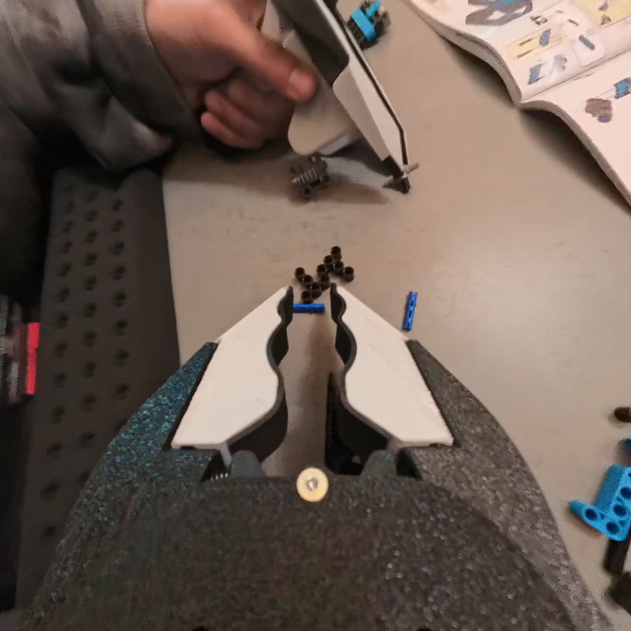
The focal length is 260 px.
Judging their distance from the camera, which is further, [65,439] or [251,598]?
[65,439]

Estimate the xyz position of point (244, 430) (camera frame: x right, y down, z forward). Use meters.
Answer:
(-0.018, 0.028, 0.066)

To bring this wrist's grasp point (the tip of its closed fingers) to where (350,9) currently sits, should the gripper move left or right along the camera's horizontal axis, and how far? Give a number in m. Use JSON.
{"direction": "right", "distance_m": 0.036}

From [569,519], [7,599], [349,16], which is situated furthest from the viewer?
[349,16]

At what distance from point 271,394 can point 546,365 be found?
151 millimetres

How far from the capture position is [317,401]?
0.159 meters

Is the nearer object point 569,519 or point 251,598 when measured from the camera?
point 251,598

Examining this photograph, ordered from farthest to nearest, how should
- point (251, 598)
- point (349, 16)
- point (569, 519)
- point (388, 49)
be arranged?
point (349, 16) > point (388, 49) > point (569, 519) > point (251, 598)

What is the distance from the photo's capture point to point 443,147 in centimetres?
19.4

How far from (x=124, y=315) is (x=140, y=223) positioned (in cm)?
7.6

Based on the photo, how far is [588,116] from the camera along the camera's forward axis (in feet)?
0.532

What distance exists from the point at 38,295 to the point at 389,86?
1.080ft

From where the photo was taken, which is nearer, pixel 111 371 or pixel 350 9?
pixel 111 371

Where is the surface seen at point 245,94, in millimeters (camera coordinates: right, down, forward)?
(-49, -154, 185)

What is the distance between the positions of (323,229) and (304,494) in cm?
17.3

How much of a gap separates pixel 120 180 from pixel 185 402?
238 millimetres

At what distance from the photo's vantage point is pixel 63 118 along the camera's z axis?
18.6cm

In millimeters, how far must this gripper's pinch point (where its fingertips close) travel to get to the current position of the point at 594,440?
157

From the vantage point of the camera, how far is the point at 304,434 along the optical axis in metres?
0.154

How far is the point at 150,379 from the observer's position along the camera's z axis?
16.5 cm

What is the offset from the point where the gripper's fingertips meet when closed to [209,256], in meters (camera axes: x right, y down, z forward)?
(-0.081, -0.030, 0.053)

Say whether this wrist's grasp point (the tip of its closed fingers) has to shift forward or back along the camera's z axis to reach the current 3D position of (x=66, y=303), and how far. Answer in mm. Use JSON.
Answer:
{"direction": "forward", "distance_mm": 39}

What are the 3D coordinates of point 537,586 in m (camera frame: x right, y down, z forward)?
(0.033, 0.041, 0.040)

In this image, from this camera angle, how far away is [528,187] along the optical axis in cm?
17.2

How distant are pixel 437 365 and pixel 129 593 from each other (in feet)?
0.275

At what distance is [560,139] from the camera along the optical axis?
0.178m

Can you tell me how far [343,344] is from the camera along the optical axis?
0.106 m
